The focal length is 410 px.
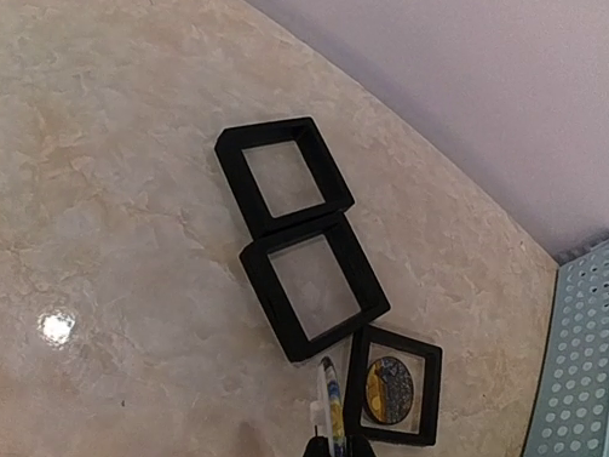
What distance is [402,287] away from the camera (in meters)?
0.285

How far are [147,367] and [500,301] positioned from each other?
0.293 m

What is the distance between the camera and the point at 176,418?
182 millimetres

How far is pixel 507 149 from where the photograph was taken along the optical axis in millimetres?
356

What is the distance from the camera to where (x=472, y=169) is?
0.390 m

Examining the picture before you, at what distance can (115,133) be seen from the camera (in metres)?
0.225

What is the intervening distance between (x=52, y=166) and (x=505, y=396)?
1.197ft

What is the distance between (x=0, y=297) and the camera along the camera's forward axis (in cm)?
16.2

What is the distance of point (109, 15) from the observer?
0.831ft

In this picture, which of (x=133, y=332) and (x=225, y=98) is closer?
(x=133, y=332)

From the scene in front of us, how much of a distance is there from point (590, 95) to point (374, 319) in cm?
26.2

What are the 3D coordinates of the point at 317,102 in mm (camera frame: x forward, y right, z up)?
(317, 10, 100)

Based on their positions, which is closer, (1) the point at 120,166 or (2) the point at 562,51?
(1) the point at 120,166

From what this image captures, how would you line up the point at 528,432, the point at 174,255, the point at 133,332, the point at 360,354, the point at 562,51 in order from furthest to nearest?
the point at 528,432, the point at 562,51, the point at 360,354, the point at 174,255, the point at 133,332

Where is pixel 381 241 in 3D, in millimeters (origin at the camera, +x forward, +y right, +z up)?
(292, 55, -9)

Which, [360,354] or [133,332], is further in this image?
[360,354]

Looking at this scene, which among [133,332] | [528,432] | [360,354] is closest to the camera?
[133,332]

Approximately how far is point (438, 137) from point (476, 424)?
0.862ft

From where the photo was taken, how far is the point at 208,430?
0.187m

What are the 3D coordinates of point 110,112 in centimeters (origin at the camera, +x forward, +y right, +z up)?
(22.8, -11.9, 7.1)

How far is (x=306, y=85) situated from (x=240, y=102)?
67mm

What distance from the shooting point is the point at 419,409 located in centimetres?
25.0

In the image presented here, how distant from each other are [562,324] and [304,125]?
0.310m
